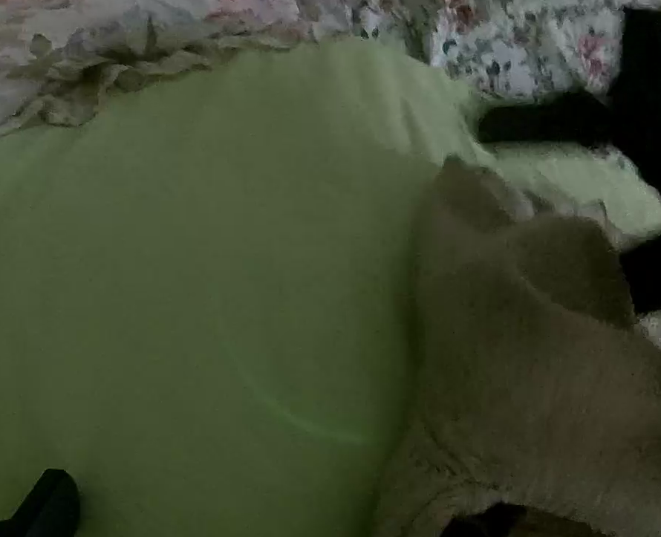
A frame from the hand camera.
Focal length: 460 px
Between the surface at (480,491) and the surface at (509,40), the one that lies farther from the camera is the surface at (509,40).
Between the surface at (509,40) and the surface at (480,491), the distance is 433 mm.
Between the surface at (126,203) and the surface at (137,354), the lens is nearest to the surface at (137,354).
The vector from the surface at (413,141) to the surface at (175,171) has a length of 156 mm.
Between the surface at (175,171) and the surface at (413,141), the one that comes first in depth is the surface at (175,171).
A straight line from the surface at (126,203) to the surface at (137,354) would be 83 mm long.
The distance between the lens and the surface at (261,182) is 216 mm.
